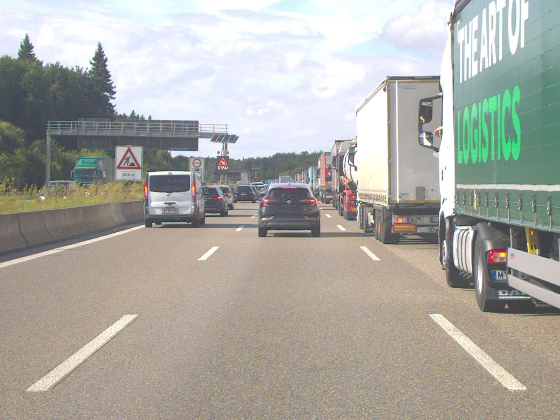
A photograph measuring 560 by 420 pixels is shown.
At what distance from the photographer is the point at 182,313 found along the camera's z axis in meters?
16.9

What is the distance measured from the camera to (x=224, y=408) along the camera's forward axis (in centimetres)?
970

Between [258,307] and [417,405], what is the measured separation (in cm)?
798

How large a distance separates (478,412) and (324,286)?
11682mm

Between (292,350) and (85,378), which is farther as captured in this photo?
(292,350)

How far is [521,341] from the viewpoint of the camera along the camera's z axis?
13.7 meters

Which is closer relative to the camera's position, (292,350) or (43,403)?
(43,403)

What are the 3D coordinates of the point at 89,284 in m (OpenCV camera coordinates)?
(-2.85, 1.12, 21.30)

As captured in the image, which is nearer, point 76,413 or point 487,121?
point 76,413

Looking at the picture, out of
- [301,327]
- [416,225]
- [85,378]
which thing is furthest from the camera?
[416,225]

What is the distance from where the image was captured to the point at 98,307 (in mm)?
17514

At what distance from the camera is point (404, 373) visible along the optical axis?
37.6 feet

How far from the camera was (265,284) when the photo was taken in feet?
70.6

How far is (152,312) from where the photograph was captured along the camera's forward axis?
16807 millimetres

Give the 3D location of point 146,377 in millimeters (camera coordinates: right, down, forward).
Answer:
(-1063, 1329, 11315)

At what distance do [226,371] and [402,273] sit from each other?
12.5 metres

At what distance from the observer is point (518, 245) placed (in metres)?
16.1

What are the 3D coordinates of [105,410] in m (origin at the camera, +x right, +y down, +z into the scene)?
(-1.19, 1.36, 9.66)

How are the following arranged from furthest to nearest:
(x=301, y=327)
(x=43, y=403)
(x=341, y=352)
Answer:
(x=301, y=327) → (x=341, y=352) → (x=43, y=403)

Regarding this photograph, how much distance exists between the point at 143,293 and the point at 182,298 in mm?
937

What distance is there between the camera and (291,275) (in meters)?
23.6

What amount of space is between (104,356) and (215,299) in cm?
612

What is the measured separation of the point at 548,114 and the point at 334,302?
6.26 metres
